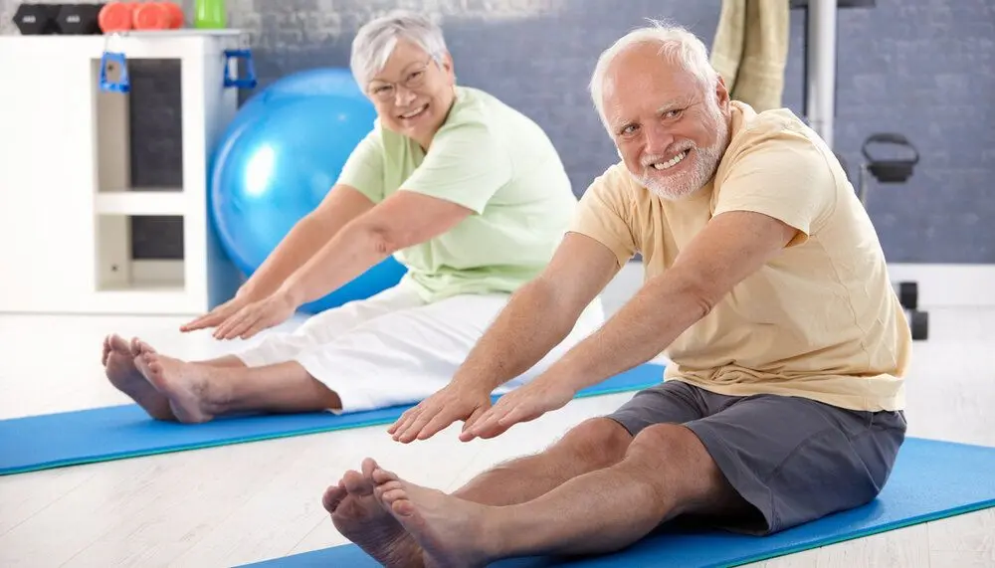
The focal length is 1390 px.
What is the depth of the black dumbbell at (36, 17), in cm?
535.5
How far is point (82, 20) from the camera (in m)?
5.35
